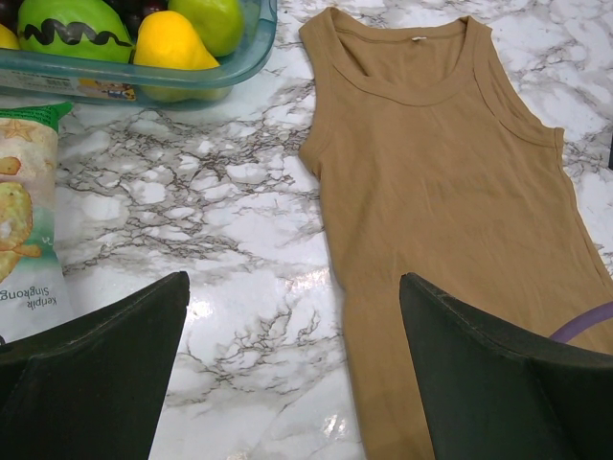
straight-line distance pixel column 517, row 53 to pixel column 418, row 100 (centimeters): 20.9
depth excess of pixel column 517, row 53 over pixel column 137, row 206 (centimeters): 19.2
distant one of the green-and-white chips bag at column 24, row 212, pixel column 71, row 424: green-and-white chips bag at column 24, row 212
true distance the green-and-white chips bag at column 24, row 212 to pixel column 137, row 206 (centimeters): 10.2
closest to lens, pixel column 418, row 100 or pixel column 324, row 222: pixel column 324, row 222
Distance (pixel column 71, row 424, pixel column 220, row 141) (centimeters): 33.2
pixel column 130, row 213 camera distance (centimeters): 33.7
distance from camera to pixel column 220, row 141 (centimeters): 37.9
